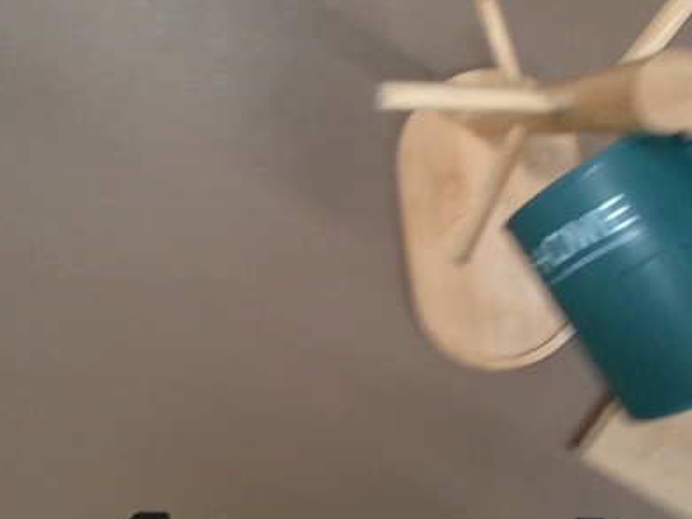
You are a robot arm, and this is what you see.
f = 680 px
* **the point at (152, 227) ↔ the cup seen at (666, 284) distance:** 36.8 cm
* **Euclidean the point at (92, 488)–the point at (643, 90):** 48.6 cm
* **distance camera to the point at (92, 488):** 52.8 cm
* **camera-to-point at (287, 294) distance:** 50.6 cm
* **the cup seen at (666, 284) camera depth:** 22.3 cm
